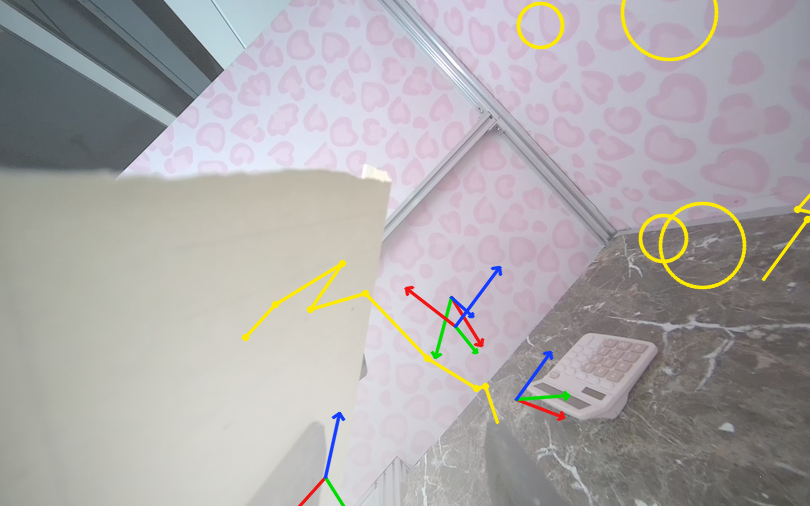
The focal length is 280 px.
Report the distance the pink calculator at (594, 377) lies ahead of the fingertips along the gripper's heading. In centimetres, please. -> The axial distance from the jaws to the pink calculator at (594, 377) is 21.2 centimetres.
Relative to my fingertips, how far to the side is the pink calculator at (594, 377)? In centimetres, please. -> Compared with the fingertips, the pink calculator at (594, 377) sits off to the side by 26.5 centimetres to the right.
